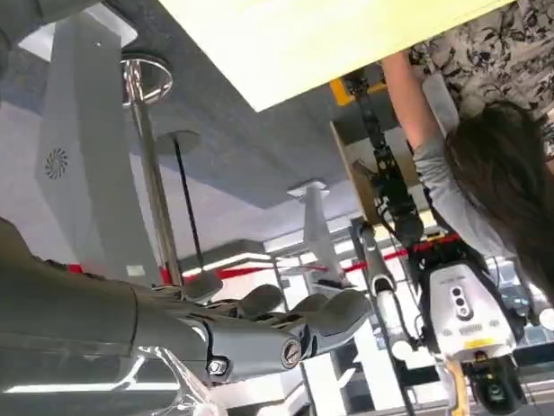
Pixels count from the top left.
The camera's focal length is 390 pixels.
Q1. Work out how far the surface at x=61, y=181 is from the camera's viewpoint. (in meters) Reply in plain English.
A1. 1.00 m from the camera.

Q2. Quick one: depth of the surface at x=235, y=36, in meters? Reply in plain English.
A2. Estimated at 0.44 m.

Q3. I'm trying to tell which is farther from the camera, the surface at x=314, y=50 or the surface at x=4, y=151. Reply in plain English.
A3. The surface at x=4, y=151 is more distant.

